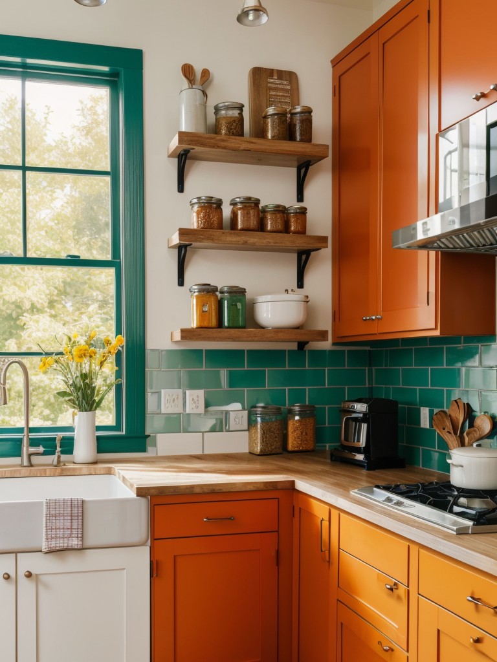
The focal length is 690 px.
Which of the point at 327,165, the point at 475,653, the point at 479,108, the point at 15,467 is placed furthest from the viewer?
the point at 327,165

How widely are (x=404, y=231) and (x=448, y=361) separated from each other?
73 centimetres

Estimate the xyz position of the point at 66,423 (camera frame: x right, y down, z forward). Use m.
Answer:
(-0.81, 0.41, 3.05)

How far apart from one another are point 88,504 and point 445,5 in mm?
2112

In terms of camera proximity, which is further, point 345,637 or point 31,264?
point 31,264

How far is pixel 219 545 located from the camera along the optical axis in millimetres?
2469

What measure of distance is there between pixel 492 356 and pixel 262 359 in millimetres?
1112

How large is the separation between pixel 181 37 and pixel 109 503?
212cm

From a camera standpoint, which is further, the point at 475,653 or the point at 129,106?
the point at 129,106

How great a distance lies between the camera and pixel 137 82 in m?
3.10

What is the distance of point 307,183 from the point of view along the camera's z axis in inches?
131

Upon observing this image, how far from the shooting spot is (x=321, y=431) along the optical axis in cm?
331

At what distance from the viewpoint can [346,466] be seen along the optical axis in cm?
282

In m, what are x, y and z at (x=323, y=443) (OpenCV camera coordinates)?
(0.36, 0.54, 3.31)

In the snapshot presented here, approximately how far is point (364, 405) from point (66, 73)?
77.8 inches

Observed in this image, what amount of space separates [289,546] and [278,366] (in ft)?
3.12

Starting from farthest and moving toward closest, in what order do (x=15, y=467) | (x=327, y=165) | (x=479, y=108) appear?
(x=327, y=165) → (x=15, y=467) → (x=479, y=108)

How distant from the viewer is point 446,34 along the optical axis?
7.77ft

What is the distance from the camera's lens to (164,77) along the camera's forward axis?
314 cm

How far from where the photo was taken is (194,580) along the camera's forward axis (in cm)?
244

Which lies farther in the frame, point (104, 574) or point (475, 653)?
point (104, 574)

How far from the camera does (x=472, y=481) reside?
83.7 inches

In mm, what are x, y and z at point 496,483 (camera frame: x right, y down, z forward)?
(760, 468, 2113)
